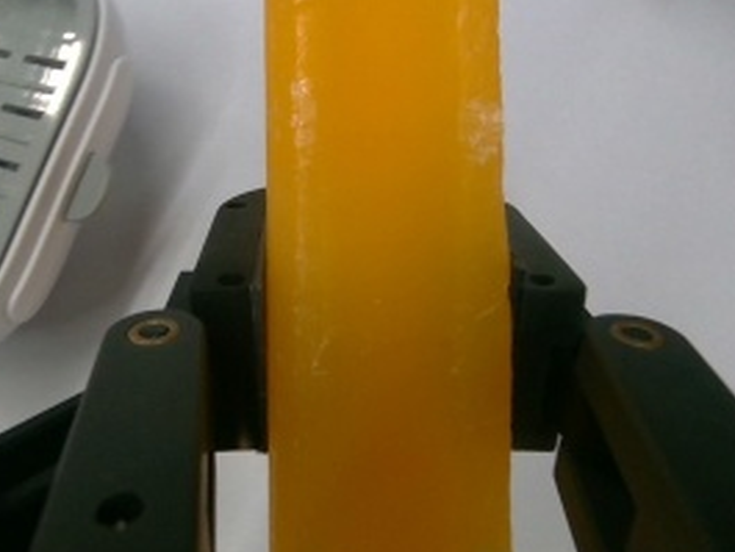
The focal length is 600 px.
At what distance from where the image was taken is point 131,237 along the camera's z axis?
201 mm

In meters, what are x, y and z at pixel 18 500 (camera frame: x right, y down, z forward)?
(-0.038, 0.025, 0.064)

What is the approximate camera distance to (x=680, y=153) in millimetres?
218

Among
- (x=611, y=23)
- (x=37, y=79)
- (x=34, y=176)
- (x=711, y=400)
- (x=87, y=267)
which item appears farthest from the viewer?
(x=611, y=23)

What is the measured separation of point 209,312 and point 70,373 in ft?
0.463

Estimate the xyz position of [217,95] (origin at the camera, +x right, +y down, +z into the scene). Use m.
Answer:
(-0.053, -0.064, 0.209)

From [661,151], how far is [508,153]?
2.12 inches

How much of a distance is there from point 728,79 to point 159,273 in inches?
8.38

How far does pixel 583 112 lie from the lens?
0.216 meters

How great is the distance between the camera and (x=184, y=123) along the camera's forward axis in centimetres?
20.7

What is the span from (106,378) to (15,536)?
0.062ft

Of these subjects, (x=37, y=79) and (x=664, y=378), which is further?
(x=37, y=79)

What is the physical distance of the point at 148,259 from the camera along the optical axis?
7.89 inches

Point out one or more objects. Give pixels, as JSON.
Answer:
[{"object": "orange soap bar", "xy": [381, 242]}]

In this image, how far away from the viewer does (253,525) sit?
0.192 meters

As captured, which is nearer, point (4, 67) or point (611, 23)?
point (4, 67)

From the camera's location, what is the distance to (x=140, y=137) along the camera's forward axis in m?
0.205

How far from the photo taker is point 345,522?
77 millimetres
